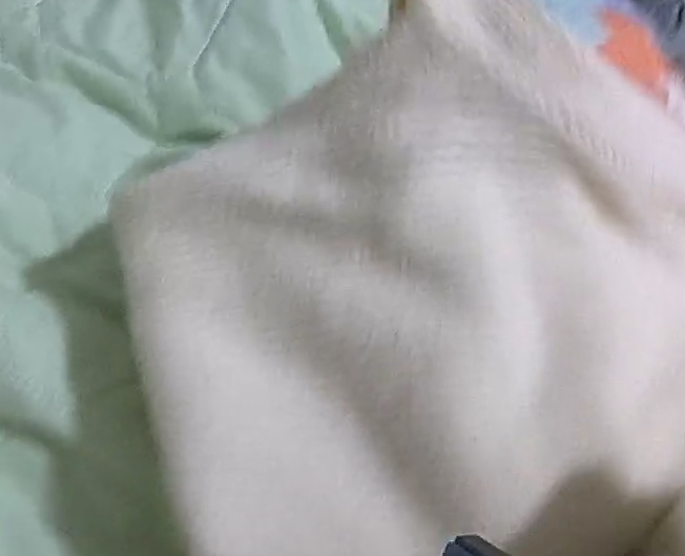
Input: Which one is closer up, the point at x=73, y=262 or the point at x=318, y=36?
1. the point at x=318, y=36
2. the point at x=73, y=262
Output: 2
Input: Which one is closer up, the point at x=97, y=122 or the point at x=52, y=481?
1. the point at x=52, y=481
2. the point at x=97, y=122
Output: 1
Input: Which one is closer up, the point at x=97, y=389 or the point at x=73, y=191?
1. the point at x=97, y=389
2. the point at x=73, y=191
Output: 1
Input: How far into the scene is the point at x=8, y=224, counting from the camera?
1. 22.1 inches
2. 11.5 inches
Output: 2
Input: Report the point-to-point distance between the point at x=97, y=122 and the point at x=97, y=389.
1. 2.6 inches
2. 5.1 inches
3. 3.7 inches
4. 7.2 inches
Output: 2
Input: The point at x=73, y=262 and the point at x=73, y=191: distance?
1. 3.1 inches
2. 6.7 inches
3. 1.4 inches
Output: 3
